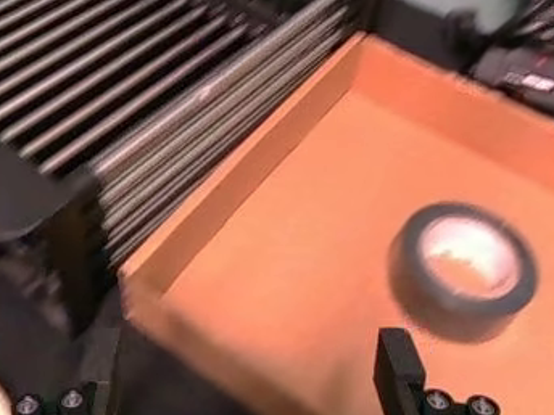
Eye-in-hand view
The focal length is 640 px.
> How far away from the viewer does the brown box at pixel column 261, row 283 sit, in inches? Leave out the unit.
11.4
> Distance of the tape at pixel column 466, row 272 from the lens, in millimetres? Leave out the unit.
300
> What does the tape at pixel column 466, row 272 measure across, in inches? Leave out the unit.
2.3
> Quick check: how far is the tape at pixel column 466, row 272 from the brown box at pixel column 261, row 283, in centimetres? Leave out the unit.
9.8
